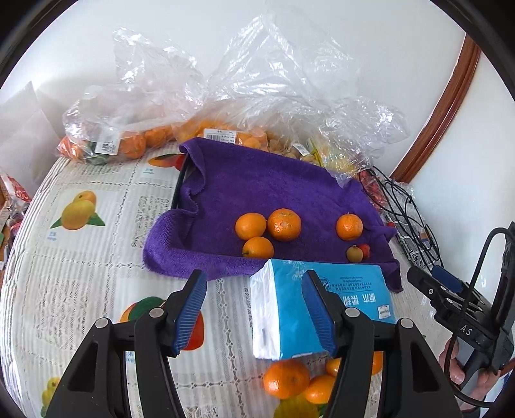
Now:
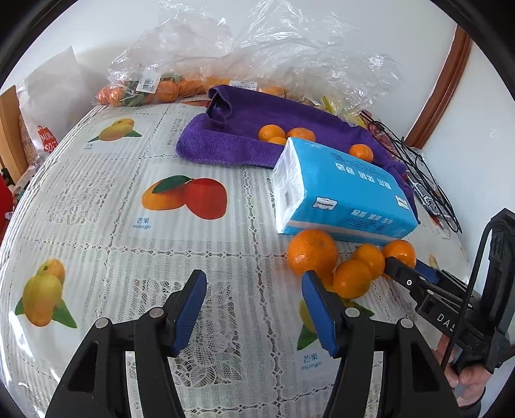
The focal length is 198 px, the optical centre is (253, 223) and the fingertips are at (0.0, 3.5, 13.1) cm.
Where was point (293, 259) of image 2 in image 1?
[268, 386]
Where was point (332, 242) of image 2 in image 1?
[304, 374]
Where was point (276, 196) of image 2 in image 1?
[253, 316]
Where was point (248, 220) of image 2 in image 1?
[226, 347]
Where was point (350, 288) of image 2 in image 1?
[321, 397]
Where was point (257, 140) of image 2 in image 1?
[232, 258]
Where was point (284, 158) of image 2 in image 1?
[262, 281]
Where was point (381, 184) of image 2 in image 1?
[365, 301]
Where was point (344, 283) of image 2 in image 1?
[316, 394]
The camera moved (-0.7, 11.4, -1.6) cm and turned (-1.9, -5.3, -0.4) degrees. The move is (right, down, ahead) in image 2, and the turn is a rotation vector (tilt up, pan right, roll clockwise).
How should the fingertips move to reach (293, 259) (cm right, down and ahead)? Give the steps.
In image 1: (268, 386)
Lens distortion: too large to triangulate
Depth by eye ≈ 14.8 cm
Right of the camera = (x − centre x) × depth ÷ focal length = (293 − 253) × 14.8 ÷ 198 = 3.0 cm
Down from the camera = (y − centre y) × depth ÷ focal length = (259 − 223) × 14.8 ÷ 198 = 2.7 cm
From the fingertips = (right, down, depth) − fingertips = (3.0, 2.7, 14.8) − (0.0, 3.5, 13.1) = (3.0, -0.8, 1.7) cm
Between the fingers? no
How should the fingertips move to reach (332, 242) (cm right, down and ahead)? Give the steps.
In image 1: (304, 374)
Lens distortion: too large to triangulate
Depth by eye ≈ 14.9 cm
Right of the camera ≈ 6.3 cm
Down from the camera ≈ 1.5 cm
From the fingertips = (right, down, depth) − fingertips = (6.3, 1.5, 14.9) − (0.0, 3.5, 13.1) = (6.3, -2.0, 1.8) cm
Between the fingers? no
